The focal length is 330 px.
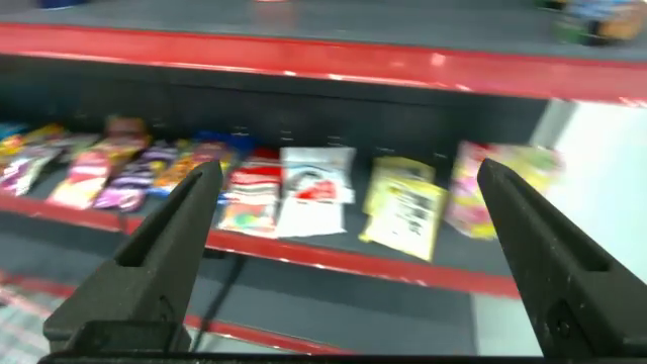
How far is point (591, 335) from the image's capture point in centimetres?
6.8

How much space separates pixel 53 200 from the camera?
797mm

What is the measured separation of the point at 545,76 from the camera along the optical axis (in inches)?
13.95

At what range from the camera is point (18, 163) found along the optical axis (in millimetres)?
862

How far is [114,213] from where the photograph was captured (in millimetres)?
757

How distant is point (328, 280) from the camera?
107.9 cm

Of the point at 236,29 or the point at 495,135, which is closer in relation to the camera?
the point at 236,29

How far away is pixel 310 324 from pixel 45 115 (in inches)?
40.86

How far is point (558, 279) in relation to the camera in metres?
0.079

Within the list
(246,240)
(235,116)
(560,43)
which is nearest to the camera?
(560,43)

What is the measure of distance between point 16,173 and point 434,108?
41.11 inches

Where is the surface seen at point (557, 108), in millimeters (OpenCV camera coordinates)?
(488, -157, 699)

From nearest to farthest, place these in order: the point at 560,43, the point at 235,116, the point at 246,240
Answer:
1. the point at 560,43
2. the point at 246,240
3. the point at 235,116

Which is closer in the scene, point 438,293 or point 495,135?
point 495,135

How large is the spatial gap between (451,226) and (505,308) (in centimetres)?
60.0

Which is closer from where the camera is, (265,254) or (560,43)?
(560,43)

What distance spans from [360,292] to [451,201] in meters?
0.502

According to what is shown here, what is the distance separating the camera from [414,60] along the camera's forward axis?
369 millimetres

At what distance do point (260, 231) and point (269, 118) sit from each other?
0.308 m

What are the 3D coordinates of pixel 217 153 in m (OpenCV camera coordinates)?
(-0.272, -0.076, 0.848)

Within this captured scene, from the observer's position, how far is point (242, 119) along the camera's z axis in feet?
2.878

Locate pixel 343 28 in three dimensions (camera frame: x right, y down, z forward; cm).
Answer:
(2.3, -18.9, 40.7)

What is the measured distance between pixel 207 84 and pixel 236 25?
43.6cm
